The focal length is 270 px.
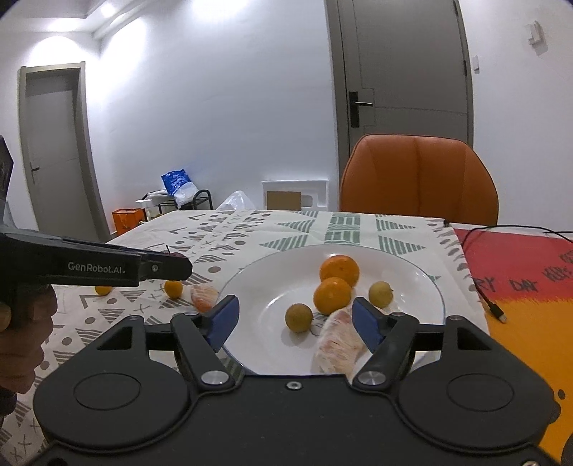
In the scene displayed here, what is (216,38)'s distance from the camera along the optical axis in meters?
1.498

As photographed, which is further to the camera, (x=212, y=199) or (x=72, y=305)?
(x=212, y=199)

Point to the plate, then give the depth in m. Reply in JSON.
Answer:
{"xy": [251, 287], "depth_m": 0.273}

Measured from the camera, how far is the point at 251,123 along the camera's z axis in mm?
1708

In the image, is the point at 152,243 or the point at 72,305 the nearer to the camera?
the point at 72,305

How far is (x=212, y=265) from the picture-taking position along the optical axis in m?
0.359

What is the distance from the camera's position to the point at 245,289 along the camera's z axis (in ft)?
0.871

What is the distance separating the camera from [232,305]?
119mm

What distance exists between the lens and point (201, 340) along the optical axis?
0.239 feet

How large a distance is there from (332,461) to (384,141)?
794 mm

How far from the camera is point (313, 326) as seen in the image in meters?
0.241

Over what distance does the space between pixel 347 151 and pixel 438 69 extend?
0.826m

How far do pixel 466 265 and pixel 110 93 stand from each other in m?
2.995

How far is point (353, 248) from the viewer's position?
12.24 inches

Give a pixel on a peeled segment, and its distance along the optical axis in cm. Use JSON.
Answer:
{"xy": [203, 298], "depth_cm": 27.1}

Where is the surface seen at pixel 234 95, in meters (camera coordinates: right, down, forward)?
(-0.418, -0.984, 1.655)

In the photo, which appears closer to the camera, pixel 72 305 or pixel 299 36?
pixel 72 305

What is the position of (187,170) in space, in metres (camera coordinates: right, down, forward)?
(-0.863, -0.534, 1.993)

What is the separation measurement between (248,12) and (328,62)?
0.723m
